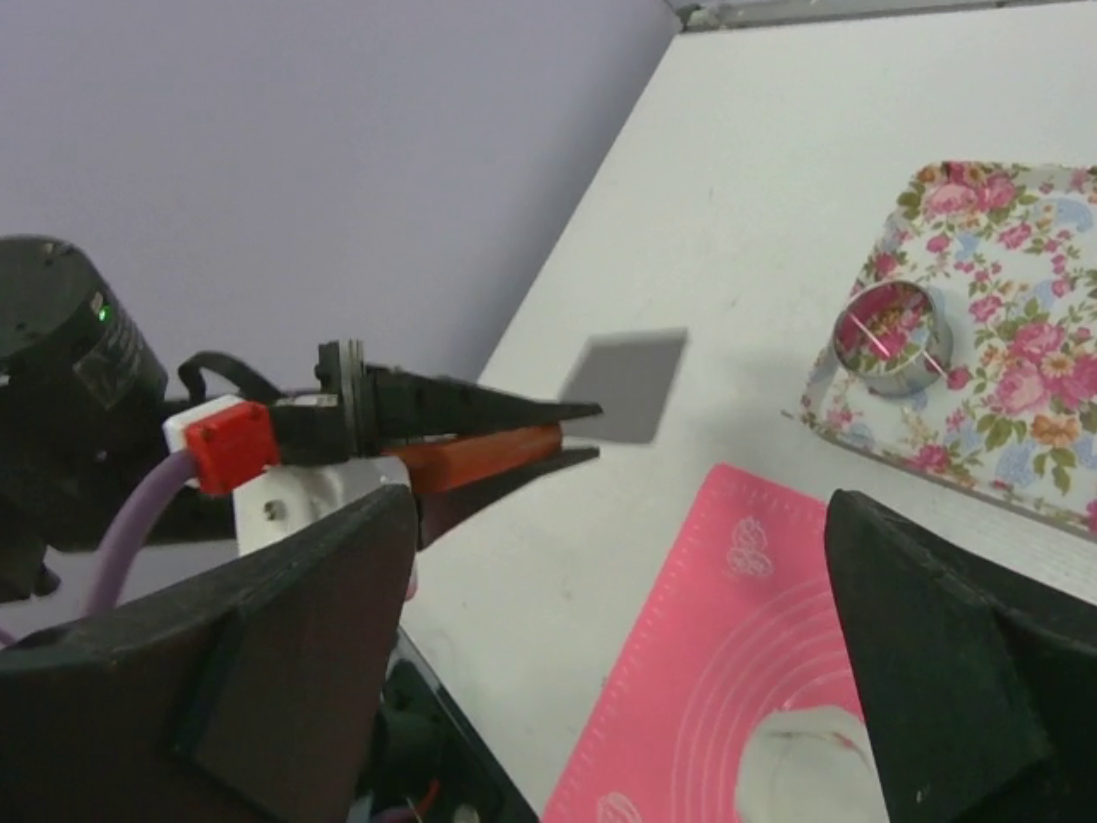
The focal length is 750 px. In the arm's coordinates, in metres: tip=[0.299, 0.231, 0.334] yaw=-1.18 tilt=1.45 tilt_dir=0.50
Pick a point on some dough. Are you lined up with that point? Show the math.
Dough: pixel (808, 770)
Spot straight below the gripper: (1050, 709)
Gap right in the picture: about -0.134 m
Gap up in the picture: about -0.020 m
Picture right, in the arm's axes = (cos(yaw), sin(yaw)) = (cos(-1.18), sin(-1.18)) = (0.381, -0.925)
Picture up, in the arm's axes = (-sin(yaw), cos(yaw)) = (0.925, 0.381)
Move = gap right * picture right + gap up * picture up = -0.134 * (0.381, -0.925) + (-0.020) * (0.925, 0.381) = (-0.070, 0.116) m
Goal = tip + move = (0.299, 0.231) + (-0.070, 0.116) = (0.229, 0.347) m
Distance to move = sqrt((-0.070)^2 + 0.116^2) = 0.135 m
Lined up (within 0.02 m)? 0.135 >= 0.02, so no
